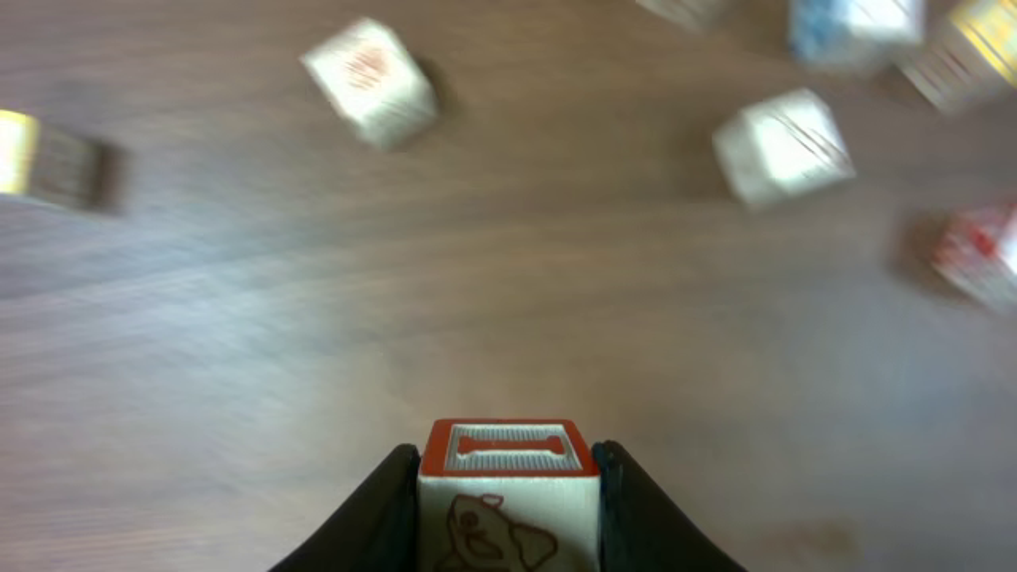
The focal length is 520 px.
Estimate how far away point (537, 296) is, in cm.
21.9
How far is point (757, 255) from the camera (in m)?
0.224
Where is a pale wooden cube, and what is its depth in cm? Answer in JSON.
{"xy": [361, 65], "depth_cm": 19.1}
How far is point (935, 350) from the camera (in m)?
0.224
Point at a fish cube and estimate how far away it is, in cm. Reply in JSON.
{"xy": [510, 475], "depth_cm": 8.1}
